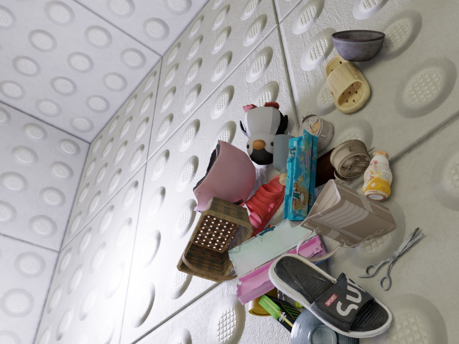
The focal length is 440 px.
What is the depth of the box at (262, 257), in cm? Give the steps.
Opposite edges: (236, 292), (322, 241)
Physical span ≈ 24.1 cm
Span in pixels = √((322 − 236)² + (292 − 241)²) = 100 px
Depth = focal length × physical span / span in pixels = 440 × 24.1 / 100 = 106.0 cm
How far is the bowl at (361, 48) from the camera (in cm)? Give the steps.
Opposite edges: (331, 37), (385, 37)
Physical span ≈ 14.8 cm
Span in pixels = 385 − 331 = 54 px
Depth = focal length × physical span / span in pixels = 440 × 14.8 / 54 = 120.6 cm
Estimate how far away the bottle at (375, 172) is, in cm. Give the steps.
Opposite edges: (381, 151), (374, 200)
Physical span ≈ 11.1 cm
Span in pixels = √((381 − 374)² + (200 − 151)²) = 49 px
Depth = focal length × physical span / span in pixels = 440 × 11.1 / 49 = 99.7 cm
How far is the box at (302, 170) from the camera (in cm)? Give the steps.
Opposite edges: (304, 131), (299, 221)
Physical span ≈ 23.4 cm
Span in pixels = √((304 − 299)² + (221 − 131)²) = 90 px
Depth = focal length × physical span / span in pixels = 440 × 23.4 / 90 = 114.4 cm
